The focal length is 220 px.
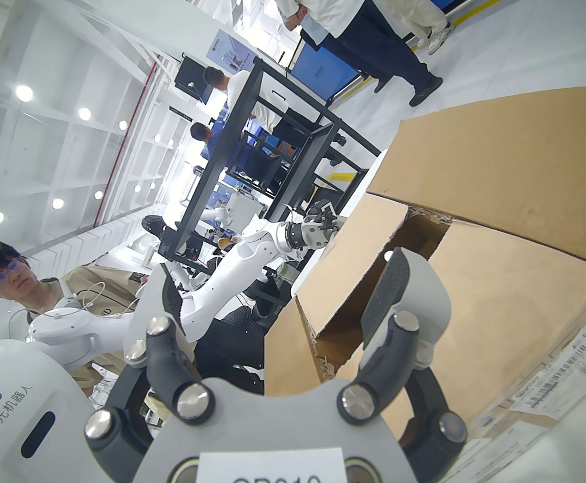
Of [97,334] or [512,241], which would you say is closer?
[512,241]

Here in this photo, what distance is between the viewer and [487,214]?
0.181 metres

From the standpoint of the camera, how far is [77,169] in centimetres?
393.8

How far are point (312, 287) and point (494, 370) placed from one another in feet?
0.851

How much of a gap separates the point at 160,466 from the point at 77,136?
5513mm

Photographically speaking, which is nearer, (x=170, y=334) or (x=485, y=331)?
(x=170, y=334)

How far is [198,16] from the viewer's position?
2.892m

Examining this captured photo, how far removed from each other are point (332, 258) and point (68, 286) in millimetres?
1020

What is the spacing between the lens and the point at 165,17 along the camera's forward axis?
2877 mm

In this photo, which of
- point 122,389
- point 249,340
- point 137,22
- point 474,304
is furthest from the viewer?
point 137,22

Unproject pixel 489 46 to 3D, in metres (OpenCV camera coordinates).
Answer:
(1.125, -1.102, 1.062)

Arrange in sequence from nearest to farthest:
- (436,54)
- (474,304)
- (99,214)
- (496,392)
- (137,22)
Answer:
(496,392) → (474,304) → (436,54) → (137,22) → (99,214)

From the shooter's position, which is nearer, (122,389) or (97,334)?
(122,389)

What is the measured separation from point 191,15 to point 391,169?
4.368m

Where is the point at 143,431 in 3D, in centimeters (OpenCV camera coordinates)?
(-4.4, 5.7, 6.5)

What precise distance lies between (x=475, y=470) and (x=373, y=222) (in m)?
0.268

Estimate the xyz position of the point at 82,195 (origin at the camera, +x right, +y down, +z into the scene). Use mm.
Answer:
(-4083, -975, 4216)

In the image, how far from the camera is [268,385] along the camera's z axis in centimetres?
35.3

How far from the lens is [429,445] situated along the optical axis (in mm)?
58

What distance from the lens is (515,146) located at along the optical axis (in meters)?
0.173

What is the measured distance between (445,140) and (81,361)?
0.782 meters

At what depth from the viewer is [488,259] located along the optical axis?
0.163m

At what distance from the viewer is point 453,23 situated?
1387mm
